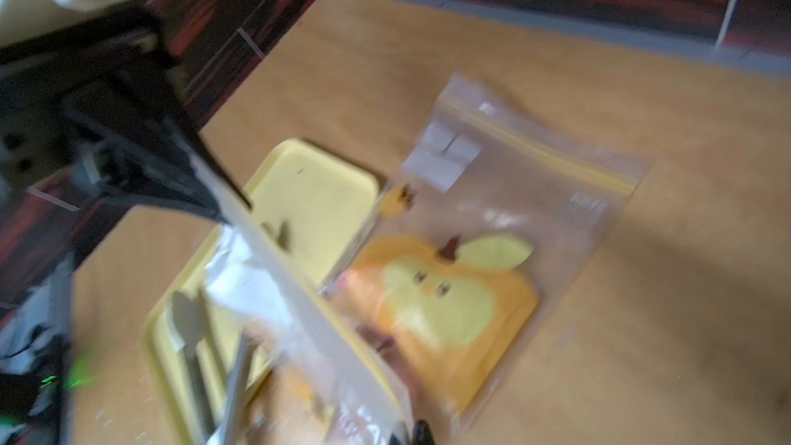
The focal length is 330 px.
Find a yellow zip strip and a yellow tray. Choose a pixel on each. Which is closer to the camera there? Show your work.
Yellow zip strip: pixel (594, 175), depth ≈ 24.5 cm
Yellow tray: pixel (315, 195), depth ≈ 38.3 cm
Compare the depths: 24.5 < 38.3
Closer to the camera: yellow zip strip
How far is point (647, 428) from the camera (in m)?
0.177
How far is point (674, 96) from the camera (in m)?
0.243
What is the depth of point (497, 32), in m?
0.356
